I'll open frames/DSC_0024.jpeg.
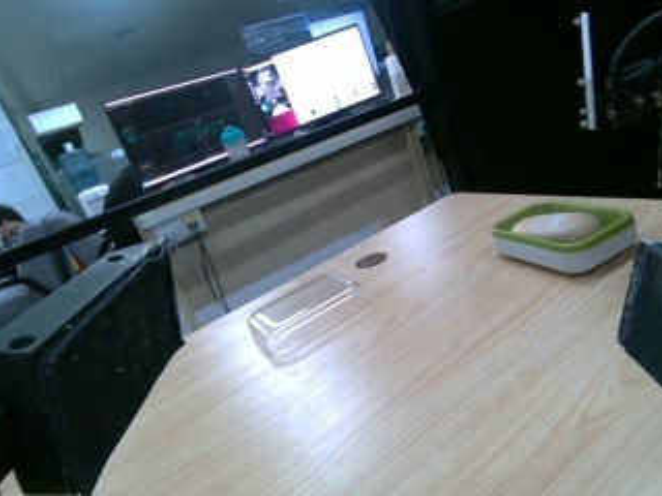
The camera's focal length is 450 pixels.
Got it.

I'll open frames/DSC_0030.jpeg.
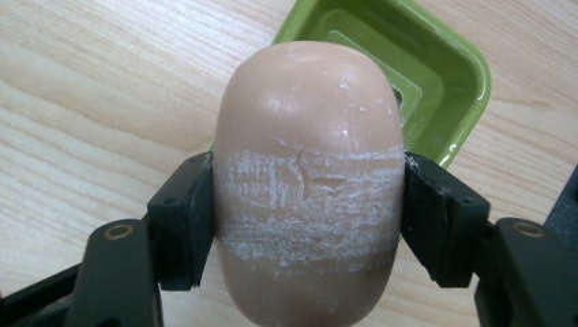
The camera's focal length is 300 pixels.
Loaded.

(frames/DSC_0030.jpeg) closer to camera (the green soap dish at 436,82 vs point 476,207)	point 476,207
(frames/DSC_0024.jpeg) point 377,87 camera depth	1.93 m
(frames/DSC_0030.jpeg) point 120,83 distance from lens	0.15 m
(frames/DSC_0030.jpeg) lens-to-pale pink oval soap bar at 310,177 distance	0.07 m
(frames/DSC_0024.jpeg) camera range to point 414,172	1.78 m
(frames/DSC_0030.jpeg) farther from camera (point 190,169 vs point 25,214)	point 25,214
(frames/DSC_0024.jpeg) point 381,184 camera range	1.74 m
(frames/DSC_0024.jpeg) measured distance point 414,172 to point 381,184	0.15 m
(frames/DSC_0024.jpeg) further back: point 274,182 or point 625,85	point 274,182
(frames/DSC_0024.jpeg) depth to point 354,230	1.75 m
